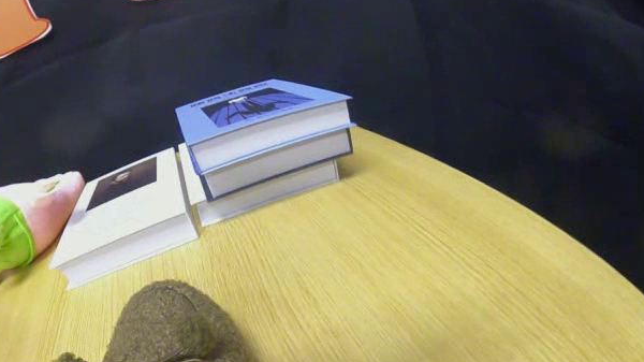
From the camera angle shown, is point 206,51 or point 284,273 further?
point 206,51

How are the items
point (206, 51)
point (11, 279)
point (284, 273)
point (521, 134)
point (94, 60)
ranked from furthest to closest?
1. point (521, 134)
2. point (206, 51)
3. point (94, 60)
4. point (11, 279)
5. point (284, 273)

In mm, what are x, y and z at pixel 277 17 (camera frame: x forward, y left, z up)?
(682, 70, 412)

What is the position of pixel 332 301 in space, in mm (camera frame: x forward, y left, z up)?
(232, -9, -95)

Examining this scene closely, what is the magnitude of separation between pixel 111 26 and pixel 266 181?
0.54m

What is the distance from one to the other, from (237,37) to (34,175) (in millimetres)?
531

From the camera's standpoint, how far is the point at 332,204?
1.201ft

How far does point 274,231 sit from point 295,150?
9.4 centimetres

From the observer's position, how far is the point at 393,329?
0.20m

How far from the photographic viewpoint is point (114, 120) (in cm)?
61.6

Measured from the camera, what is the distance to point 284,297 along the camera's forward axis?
24.2 cm

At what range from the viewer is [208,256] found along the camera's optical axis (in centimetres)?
30.6

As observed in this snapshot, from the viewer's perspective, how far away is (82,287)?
287 millimetres

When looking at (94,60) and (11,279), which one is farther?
(94,60)

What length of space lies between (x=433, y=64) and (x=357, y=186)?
0.57 metres

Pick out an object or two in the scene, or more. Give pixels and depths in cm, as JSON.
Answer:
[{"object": "smooth light wood-grain table", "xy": [468, 305], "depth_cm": 21.1}, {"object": "brown fuzzy shoe", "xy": [169, 358], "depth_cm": 12.0}, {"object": "pink-and-green plush toy", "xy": [22, 223], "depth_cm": 32.4}]

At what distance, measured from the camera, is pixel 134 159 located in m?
0.66

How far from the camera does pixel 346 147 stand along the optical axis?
381 mm
